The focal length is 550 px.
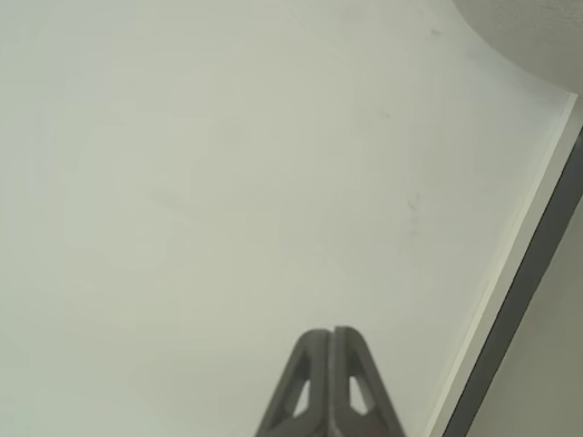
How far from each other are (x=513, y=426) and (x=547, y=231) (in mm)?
259

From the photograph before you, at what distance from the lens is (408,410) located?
2.347 ft

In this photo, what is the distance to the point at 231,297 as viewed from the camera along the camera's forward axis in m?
0.629

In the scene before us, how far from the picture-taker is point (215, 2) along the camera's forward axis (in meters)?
0.550

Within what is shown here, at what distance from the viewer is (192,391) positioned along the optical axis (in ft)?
2.153

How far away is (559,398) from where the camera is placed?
1.976 feet

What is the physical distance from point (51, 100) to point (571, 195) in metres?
0.582

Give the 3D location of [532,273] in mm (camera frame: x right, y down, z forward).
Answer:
(319, 69, 697)

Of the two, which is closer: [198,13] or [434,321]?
[198,13]

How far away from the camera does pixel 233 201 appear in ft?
1.972

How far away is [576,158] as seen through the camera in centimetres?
64.5

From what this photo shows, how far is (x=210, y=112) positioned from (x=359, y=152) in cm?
15.7

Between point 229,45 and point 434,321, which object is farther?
point 434,321

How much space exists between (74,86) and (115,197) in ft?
0.345

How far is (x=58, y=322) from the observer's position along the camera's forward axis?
610mm

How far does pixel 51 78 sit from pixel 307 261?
0.983 feet

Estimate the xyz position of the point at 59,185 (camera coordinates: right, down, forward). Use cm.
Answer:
(-22.4, -2.9, 57.5)

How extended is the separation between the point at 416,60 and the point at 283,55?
0.135m

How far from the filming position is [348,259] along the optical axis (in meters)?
0.640

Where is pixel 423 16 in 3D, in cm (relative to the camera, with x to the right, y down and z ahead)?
(13.2, -19.8, 57.9)
